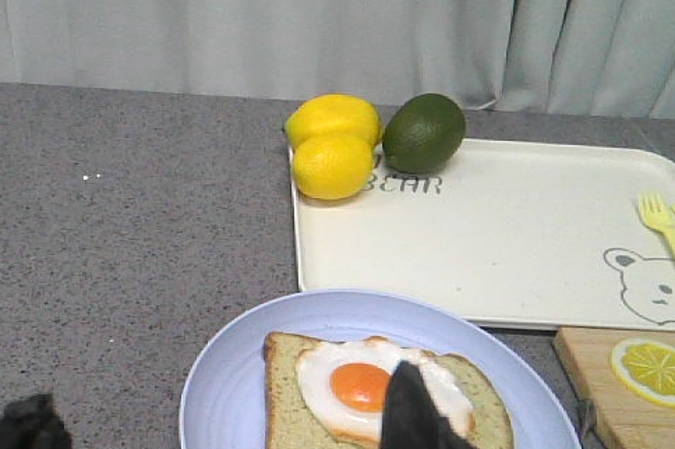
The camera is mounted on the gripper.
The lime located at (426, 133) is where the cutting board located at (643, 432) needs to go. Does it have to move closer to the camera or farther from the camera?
farther
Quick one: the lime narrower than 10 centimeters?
yep
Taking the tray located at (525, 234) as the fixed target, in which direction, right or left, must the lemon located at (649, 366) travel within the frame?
left
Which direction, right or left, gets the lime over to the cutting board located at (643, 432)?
right
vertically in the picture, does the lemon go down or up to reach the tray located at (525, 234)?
up
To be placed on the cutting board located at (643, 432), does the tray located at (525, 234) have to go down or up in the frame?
down
